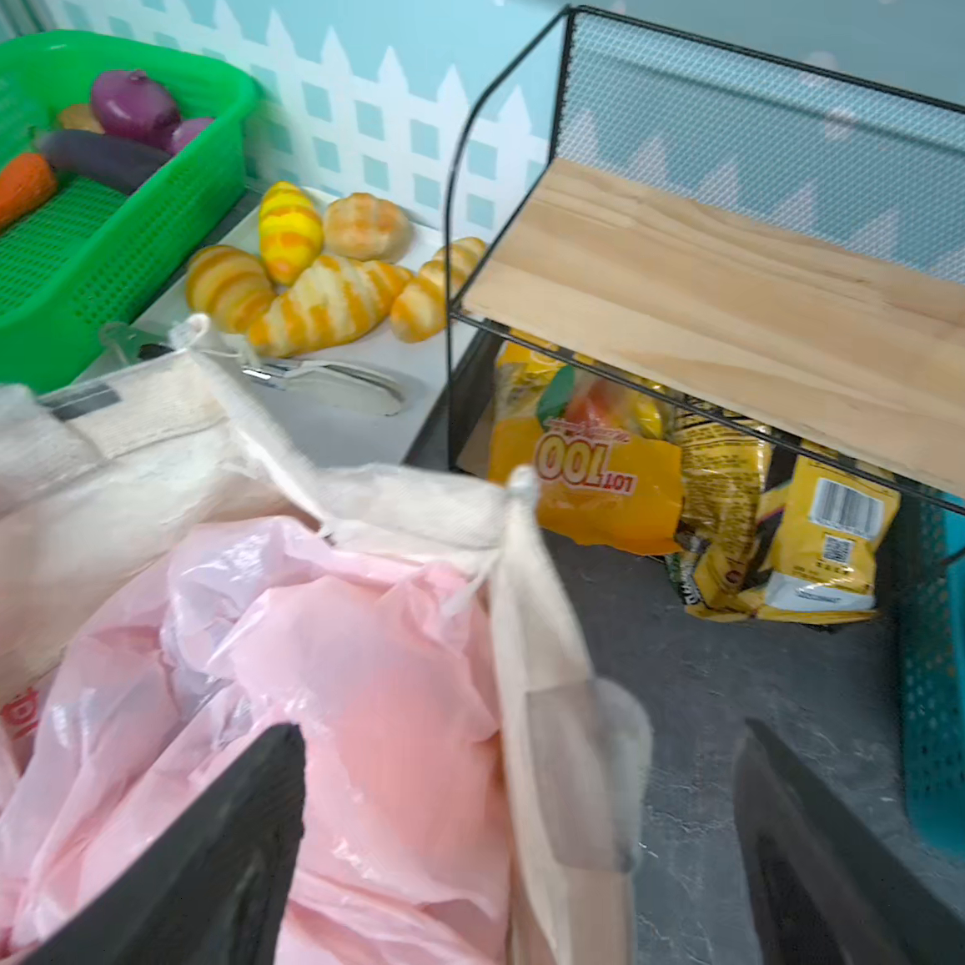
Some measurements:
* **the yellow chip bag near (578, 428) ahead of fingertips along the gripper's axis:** 26.8 cm
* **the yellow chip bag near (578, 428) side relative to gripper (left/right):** Right
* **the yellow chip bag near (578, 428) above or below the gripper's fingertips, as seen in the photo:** Above
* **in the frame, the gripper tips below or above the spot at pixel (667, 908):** Above
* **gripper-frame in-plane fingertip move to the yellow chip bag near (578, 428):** 4.3 cm right; 6.9 cm down
